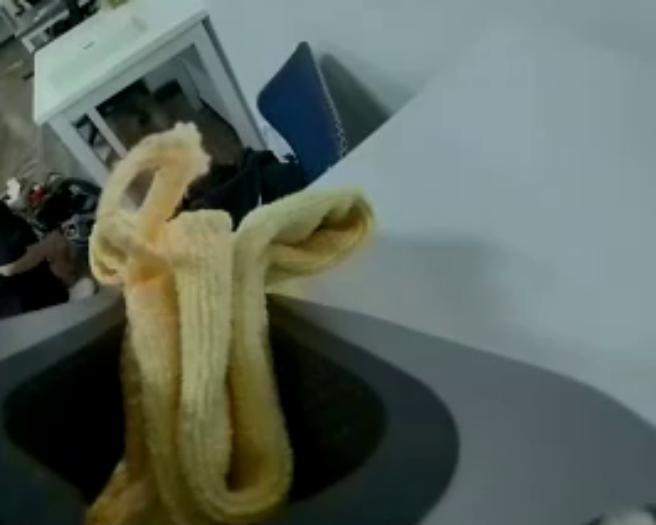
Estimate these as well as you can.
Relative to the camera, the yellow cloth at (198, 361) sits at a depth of 9.1 cm.
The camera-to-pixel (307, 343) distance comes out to 9.2 cm.
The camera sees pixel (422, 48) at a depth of 42.4 cm.
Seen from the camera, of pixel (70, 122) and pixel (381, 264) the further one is pixel (70, 122).
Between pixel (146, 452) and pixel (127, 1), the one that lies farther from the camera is pixel (127, 1).
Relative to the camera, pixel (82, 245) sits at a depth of 148.6 cm.
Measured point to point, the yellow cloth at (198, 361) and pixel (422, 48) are 46.1 cm apart.
